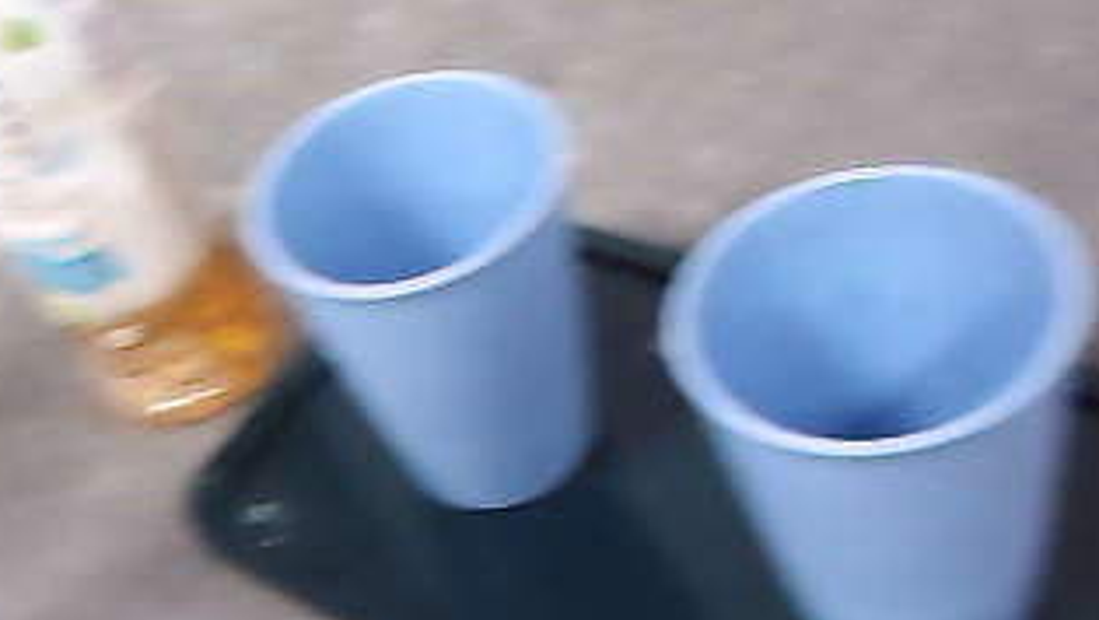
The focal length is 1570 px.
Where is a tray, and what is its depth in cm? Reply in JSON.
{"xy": [617, 611], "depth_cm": 42.7}
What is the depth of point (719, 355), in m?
0.352
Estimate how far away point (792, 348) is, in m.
0.377
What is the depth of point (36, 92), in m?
0.438
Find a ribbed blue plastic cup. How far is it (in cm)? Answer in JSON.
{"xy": [873, 331], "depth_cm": 38.0}
